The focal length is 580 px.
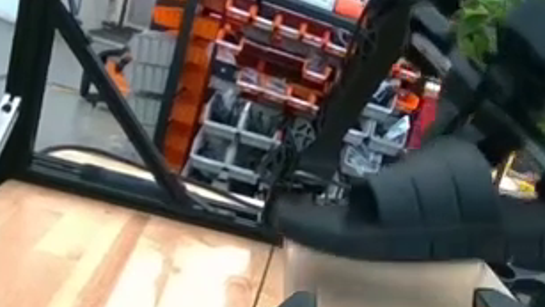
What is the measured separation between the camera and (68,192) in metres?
0.748

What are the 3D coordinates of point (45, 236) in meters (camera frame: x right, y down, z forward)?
(-0.236, 0.090, 0.624)

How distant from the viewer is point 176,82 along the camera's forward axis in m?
2.485

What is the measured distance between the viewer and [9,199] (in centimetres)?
68.3

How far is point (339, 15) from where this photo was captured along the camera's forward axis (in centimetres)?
222.1

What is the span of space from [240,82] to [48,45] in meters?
1.653

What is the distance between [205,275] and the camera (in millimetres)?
637

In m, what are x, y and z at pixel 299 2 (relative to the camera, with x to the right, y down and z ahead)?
(0.109, -0.562, 2.232)

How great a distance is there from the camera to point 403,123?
87.64 inches

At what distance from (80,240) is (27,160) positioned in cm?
16.5

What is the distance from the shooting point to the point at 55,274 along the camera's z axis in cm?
55.7

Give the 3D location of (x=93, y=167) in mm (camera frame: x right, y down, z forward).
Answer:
(-236, 22, 799)

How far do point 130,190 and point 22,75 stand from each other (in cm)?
18.2

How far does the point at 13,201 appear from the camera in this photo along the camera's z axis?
681 millimetres

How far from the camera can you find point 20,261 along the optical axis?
56.5cm
